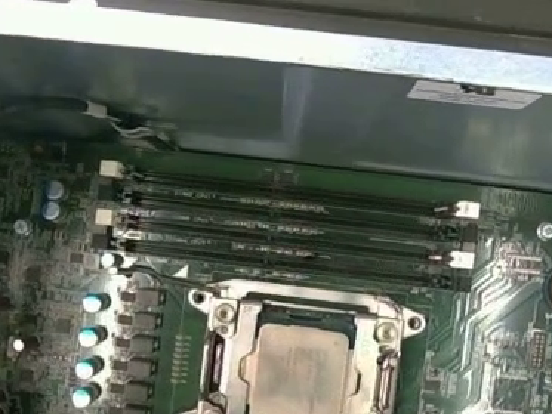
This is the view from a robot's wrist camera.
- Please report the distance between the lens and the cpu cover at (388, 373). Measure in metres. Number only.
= 0.245
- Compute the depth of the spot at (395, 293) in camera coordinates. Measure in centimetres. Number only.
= 25.5
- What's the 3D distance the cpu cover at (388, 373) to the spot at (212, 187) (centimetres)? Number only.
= 11.0
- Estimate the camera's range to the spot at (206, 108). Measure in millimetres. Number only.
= 200
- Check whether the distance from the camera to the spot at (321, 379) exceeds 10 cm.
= yes
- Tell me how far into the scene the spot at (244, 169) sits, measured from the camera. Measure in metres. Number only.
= 0.258
